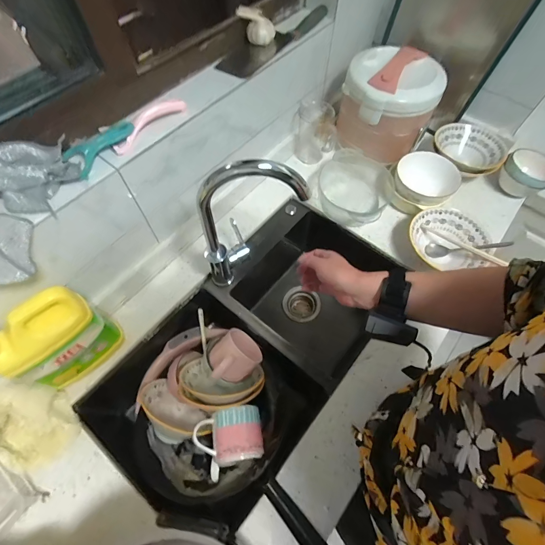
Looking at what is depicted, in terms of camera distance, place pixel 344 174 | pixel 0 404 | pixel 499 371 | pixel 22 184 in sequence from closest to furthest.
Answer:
1. pixel 499 371
2. pixel 22 184
3. pixel 0 404
4. pixel 344 174

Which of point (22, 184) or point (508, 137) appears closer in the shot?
point (22, 184)

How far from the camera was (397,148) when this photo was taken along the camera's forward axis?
83.4 cm

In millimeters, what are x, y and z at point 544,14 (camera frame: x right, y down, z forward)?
(561, -532, 646)

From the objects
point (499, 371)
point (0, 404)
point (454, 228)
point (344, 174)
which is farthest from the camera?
point (344, 174)

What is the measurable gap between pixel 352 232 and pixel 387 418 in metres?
0.459

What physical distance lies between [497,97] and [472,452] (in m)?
0.980

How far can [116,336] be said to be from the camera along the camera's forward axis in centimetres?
59.9

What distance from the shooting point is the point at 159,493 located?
1.760ft

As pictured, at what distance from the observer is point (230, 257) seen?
68.7 cm

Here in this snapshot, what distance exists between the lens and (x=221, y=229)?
790 mm

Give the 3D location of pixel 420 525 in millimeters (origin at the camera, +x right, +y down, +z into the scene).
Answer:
(132, 226, 279)

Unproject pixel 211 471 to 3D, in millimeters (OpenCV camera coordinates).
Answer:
(-119, 390, 613)

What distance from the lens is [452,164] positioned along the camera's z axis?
795mm

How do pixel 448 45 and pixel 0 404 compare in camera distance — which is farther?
pixel 448 45

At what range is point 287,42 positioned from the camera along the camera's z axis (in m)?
0.701

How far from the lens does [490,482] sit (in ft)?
0.746

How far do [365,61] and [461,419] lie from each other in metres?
0.839

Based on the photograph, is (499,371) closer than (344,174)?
Yes

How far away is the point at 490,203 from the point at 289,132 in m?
0.564

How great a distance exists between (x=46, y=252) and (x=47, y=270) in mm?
37

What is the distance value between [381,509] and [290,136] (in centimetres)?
85.1

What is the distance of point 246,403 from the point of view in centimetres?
61.4
